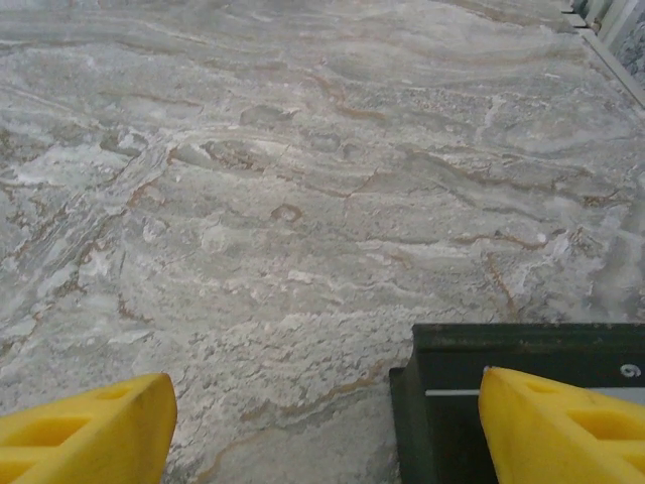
distant one of pixel (x=489, y=26), pixel (x=403, y=150):
Pixel (x=489, y=26).
distance camera to pixel (x=367, y=424):
13.6 cm.
pixel (x=49, y=433) vs pixel (x=569, y=65) closest:
Pixel (x=49, y=433).
pixel (x=397, y=324)/pixel (x=252, y=41) closer to camera:
Pixel (x=397, y=324).
pixel (x=489, y=26) to pixel (x=367, y=424) dist:
31.9 cm.
pixel (x=252, y=41) to pixel (x=569, y=65) dist:
23.1 cm.
